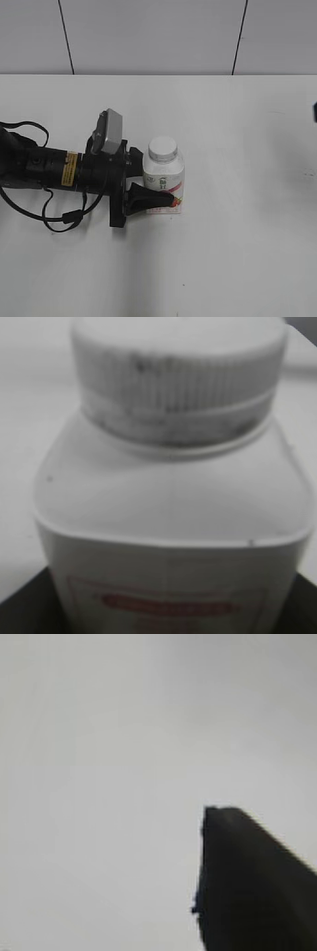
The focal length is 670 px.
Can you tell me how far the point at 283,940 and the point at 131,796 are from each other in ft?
0.860

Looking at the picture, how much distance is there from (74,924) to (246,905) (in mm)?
279

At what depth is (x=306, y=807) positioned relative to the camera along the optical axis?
0.332 metres

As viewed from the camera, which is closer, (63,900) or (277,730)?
(277,730)

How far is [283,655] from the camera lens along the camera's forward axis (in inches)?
12.67

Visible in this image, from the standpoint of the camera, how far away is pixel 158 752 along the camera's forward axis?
13.47 inches

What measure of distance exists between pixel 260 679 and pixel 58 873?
14.6 cm

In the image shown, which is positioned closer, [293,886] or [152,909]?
[293,886]

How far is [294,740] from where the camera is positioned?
32.7cm

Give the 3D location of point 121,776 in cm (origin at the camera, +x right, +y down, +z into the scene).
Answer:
(-1.9, -0.8, 34.8)

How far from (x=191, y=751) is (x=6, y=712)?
102 millimetres

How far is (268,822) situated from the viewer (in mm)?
337

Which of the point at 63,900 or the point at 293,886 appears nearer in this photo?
the point at 293,886

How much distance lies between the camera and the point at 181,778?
1.122ft

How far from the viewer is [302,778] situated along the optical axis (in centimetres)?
33.0

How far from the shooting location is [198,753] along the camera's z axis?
1.109 feet

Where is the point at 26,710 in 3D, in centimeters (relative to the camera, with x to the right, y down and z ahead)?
(-7.0, -4.4, 35.3)

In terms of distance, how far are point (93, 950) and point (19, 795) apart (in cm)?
9.1

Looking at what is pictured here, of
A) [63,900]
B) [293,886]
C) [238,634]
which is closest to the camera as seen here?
[293,886]

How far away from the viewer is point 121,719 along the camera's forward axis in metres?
0.343

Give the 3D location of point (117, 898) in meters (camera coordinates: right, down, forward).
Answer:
(-0.022, 0.055, 0.361)

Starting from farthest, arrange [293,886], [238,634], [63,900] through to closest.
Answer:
[63,900]
[238,634]
[293,886]

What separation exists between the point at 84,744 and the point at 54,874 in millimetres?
73
